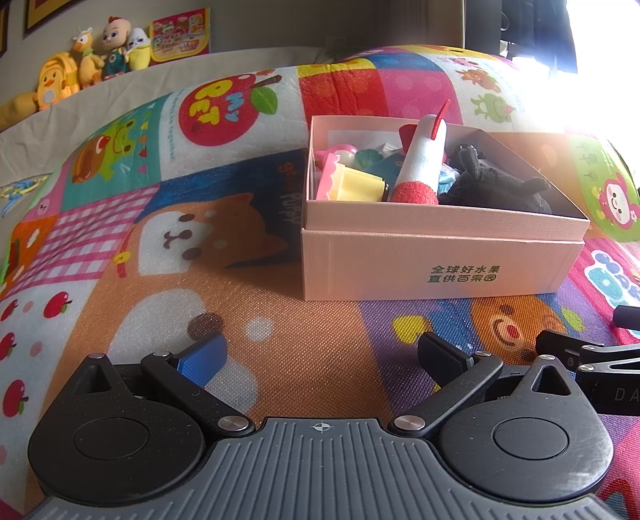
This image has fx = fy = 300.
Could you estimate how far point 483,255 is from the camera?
Close to 6.3 in.
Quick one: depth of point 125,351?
Depth: 5.8 in.
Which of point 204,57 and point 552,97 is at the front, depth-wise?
Point 552,97 sits closer.
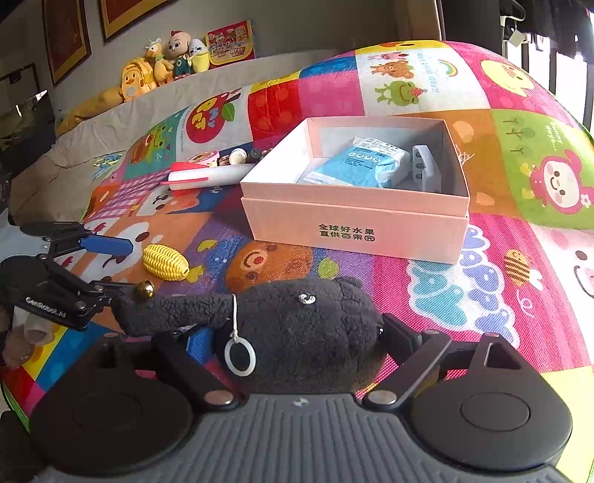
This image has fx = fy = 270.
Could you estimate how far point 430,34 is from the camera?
Close to 19.9 in.
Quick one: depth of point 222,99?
Depth: 19.1 in.
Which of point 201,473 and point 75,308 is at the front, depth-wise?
Point 201,473 sits closer.
